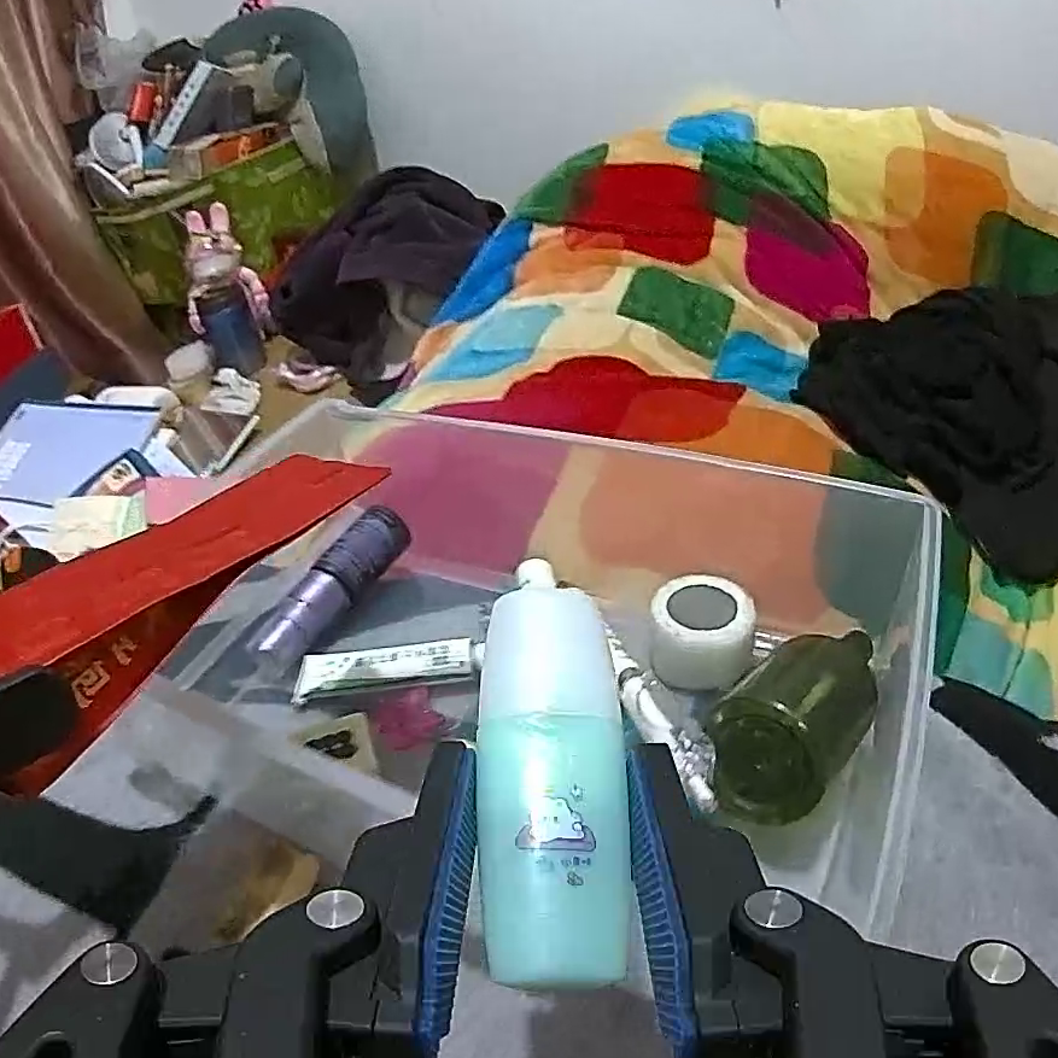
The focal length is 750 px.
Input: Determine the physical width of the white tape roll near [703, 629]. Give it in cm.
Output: 3.6 centimeters
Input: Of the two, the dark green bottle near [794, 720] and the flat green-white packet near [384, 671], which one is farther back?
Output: the flat green-white packet
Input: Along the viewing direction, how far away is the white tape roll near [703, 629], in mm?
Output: 252 millimeters
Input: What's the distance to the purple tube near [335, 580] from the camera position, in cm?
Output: 30.0 centimeters
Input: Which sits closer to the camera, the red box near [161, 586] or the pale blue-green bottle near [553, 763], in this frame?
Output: the pale blue-green bottle
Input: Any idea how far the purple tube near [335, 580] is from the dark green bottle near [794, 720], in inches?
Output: 7.6 inches
